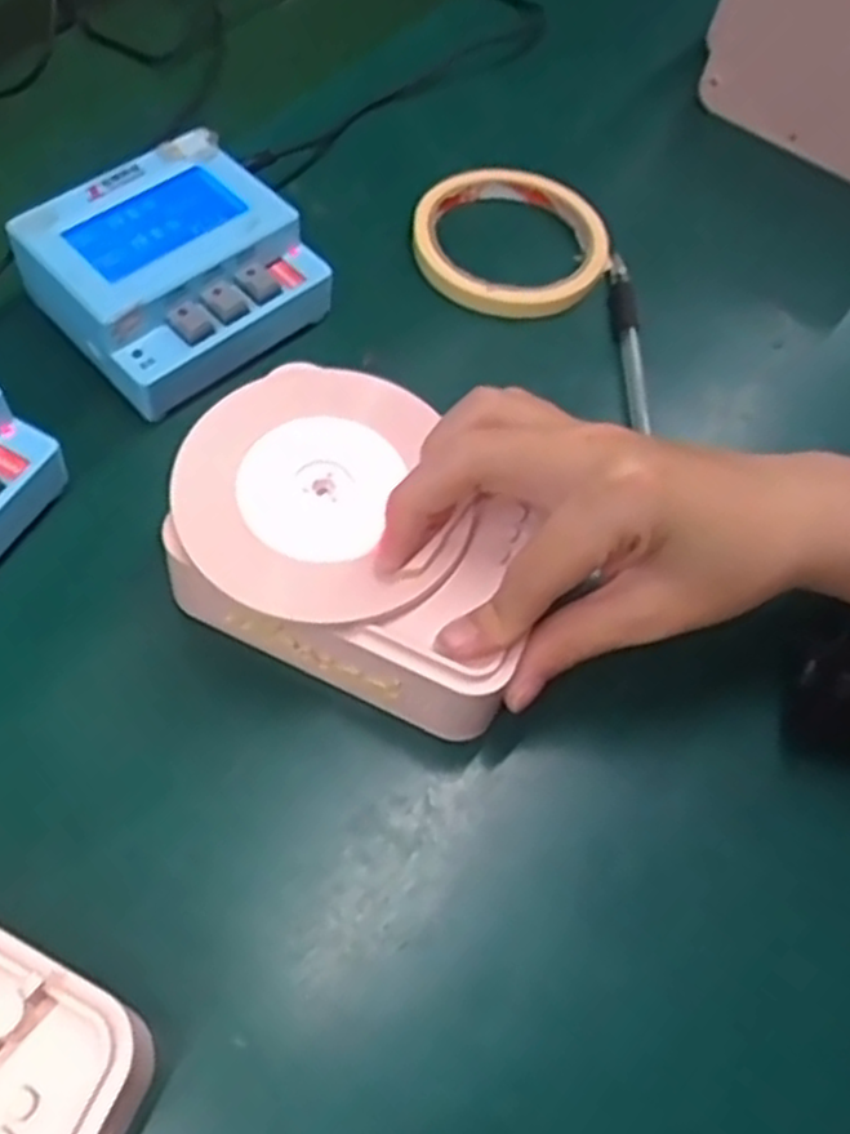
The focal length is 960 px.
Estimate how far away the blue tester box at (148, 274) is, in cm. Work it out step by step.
Edge pixels: (63, 332), (282, 197)
Physical span ≈ 11.3 cm
Span in pixels = sqrt((282 - 63)^2 + (332 - 197)^2) = 257 px
Distance from the camera = focal length * physical span / span in pixels = 960 * 11.3 / 257 = 42.2 cm
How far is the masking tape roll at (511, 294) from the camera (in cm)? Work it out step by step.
Edge pixels: (411, 246), (612, 247)
Physical span ≈ 9.7 cm
Span in pixels = sqrt((612 - 411)^2 + (247 - 246)^2) = 201 px
Distance from the camera = focal length * physical span / span in pixels = 960 * 9.7 / 201 = 46.3 cm
